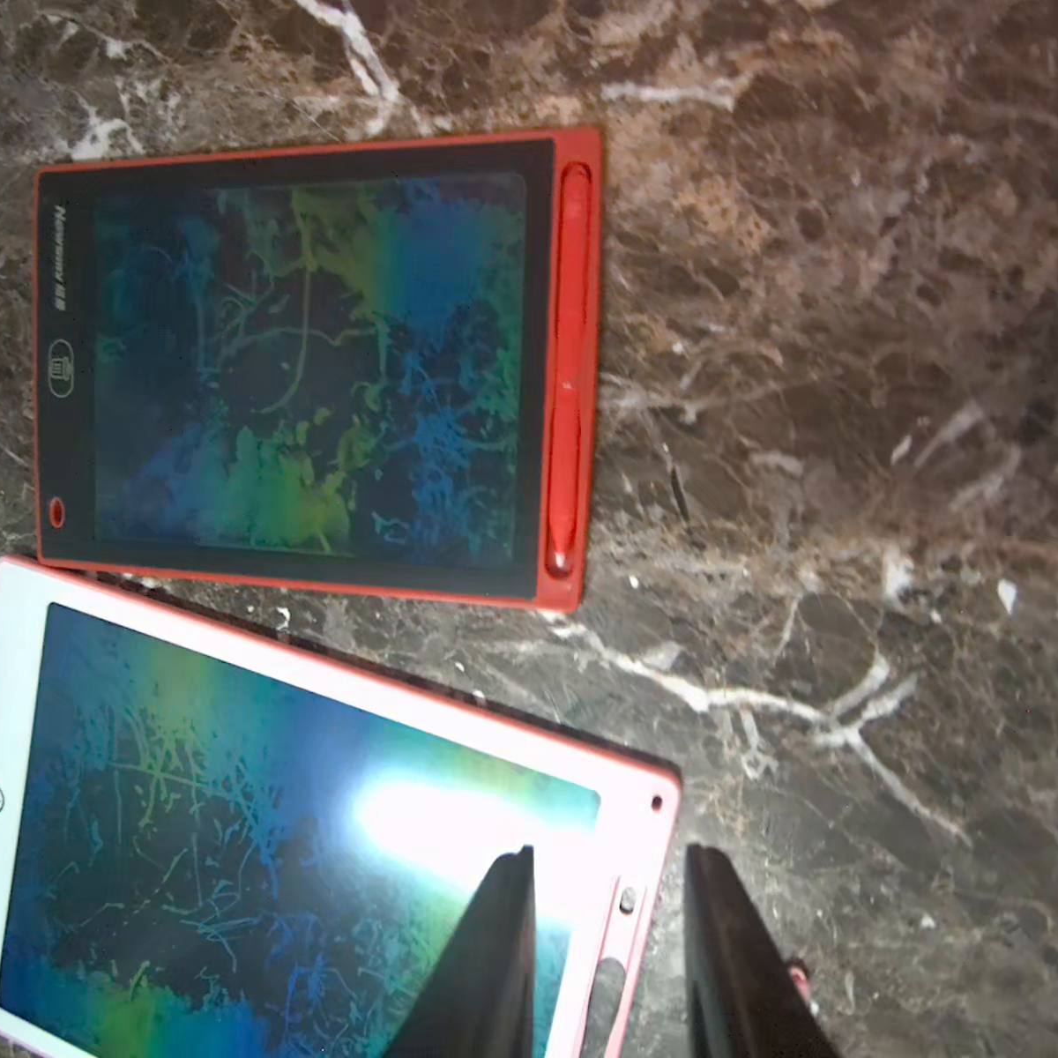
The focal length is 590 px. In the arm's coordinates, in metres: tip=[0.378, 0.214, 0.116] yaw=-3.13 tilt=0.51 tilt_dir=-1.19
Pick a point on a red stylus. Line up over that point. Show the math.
Red stylus: at (574, 366)
Spot straight below the gripper: (665, 709)
Error right in the image: about -0.029 m
Error up in the image: about 0.104 m
Image right, in the arm's axes = (cos(yaw), sin(yaw)) = (cos(-3.13), sin(-3.13)) = (-1.000, -0.012)
Image up, in the arm's axes = (-sin(yaw), cos(yaw)) = (0.012, -1.000)
Move = error right * image right + error up * image up = -0.029 * (-1.000, -0.012) + 0.104 * (0.012, -1.000) = (0.030, -0.104) m
Goal = tip + move = (0.378, 0.214) + (0.030, -0.104) = (0.408, 0.110) m
Distance to move = sqrt(0.030^2 + (-0.104)^2) = 0.108 m
Lined up before moving (within 0.02 m)? 0.108 >= 0.02, so no
